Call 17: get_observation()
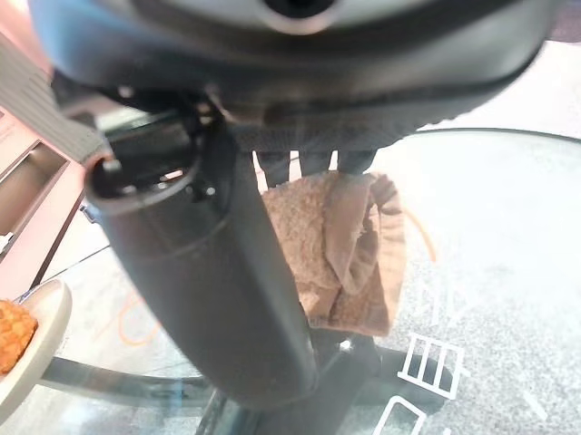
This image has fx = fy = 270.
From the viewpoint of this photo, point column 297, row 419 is 14.5 centimeters away.
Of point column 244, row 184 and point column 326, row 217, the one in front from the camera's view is point column 244, row 184.
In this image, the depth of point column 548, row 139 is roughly 14.7 centimeters.
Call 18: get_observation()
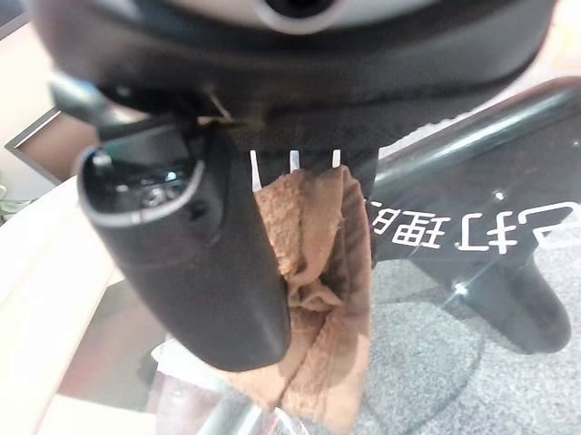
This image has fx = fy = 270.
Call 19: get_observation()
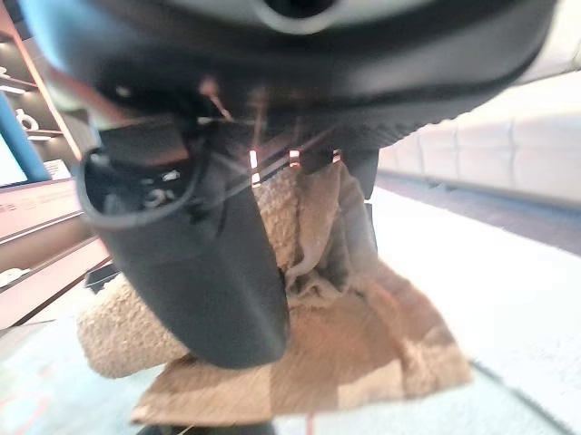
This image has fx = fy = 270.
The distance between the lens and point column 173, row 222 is 4.9 centimeters.
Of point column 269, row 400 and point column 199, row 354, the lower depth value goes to point column 199, row 354.
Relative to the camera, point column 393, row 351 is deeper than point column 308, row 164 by 2.5 centimeters.
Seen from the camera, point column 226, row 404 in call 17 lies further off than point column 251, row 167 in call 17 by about 9.0 centimeters.
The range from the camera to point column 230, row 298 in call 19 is 6.5 centimeters.
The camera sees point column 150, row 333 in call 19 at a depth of 12.6 centimeters.
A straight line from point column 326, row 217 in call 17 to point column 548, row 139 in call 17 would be 14.0 centimeters long.
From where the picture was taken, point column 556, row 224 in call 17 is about 12.4 centimeters away.
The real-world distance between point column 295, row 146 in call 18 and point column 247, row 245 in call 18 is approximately 2.6 centimeters.
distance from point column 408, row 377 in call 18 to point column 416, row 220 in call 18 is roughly 32.7 centimeters
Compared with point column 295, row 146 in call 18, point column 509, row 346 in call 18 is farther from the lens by 29.8 centimeters.
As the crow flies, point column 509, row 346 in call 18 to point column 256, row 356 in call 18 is 43.6 centimeters.
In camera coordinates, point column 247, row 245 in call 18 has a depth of 6.1 centimeters.
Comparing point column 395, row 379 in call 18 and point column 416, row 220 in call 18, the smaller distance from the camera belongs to point column 416, row 220 in call 18.
